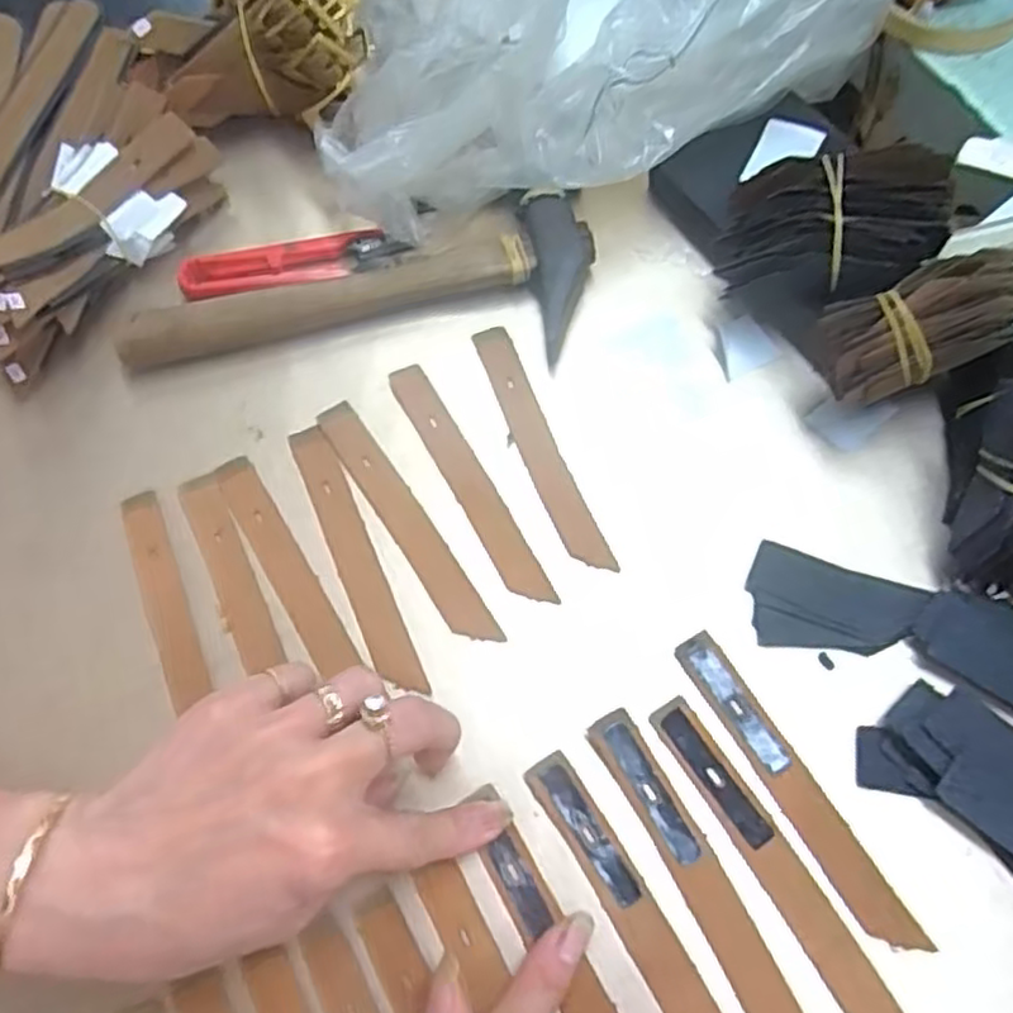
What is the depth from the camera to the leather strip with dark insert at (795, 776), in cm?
30.3
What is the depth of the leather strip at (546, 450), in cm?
36.1
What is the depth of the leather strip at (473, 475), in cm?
35.8
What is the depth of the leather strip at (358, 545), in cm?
34.9
